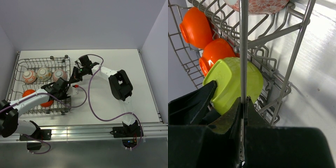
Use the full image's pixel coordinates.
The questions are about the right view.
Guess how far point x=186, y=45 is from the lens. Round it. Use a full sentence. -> Along the camera's viewing axis, point x=186, y=45 is 59 cm out.
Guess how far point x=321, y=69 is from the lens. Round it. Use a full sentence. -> Along the camera's viewing axis, point x=321, y=69 is 15 cm out.
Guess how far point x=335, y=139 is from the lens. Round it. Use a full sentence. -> Along the camera's viewing axis, point x=335, y=139 is 18 cm out.
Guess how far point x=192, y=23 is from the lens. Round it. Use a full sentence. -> Along the camera's viewing axis, point x=192, y=23 is 32 cm out.
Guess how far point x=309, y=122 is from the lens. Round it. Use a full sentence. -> Along the camera's viewing axis, point x=309, y=122 is 20 cm out.
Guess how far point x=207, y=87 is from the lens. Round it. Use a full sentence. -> Along the camera's viewing axis, point x=207, y=87 is 21 cm out.
